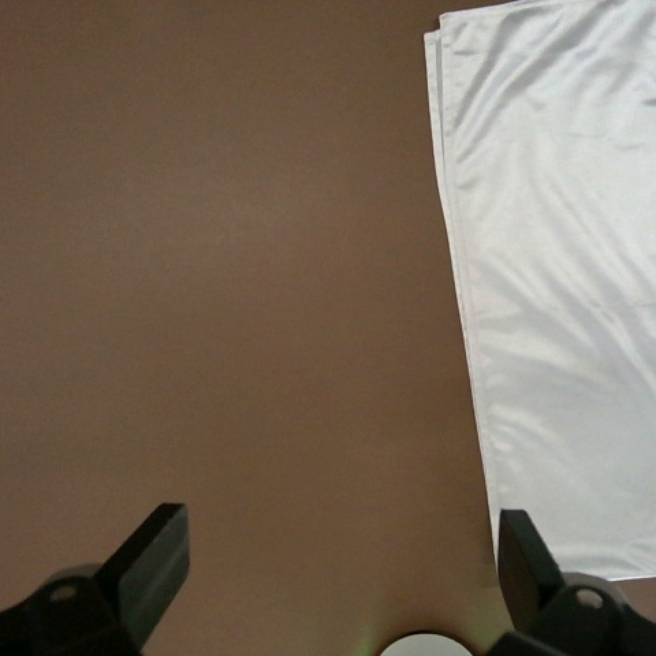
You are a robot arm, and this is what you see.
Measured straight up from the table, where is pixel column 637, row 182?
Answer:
0.000 metres
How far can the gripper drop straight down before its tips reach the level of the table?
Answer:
0.471 metres
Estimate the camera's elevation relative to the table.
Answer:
0.623 metres
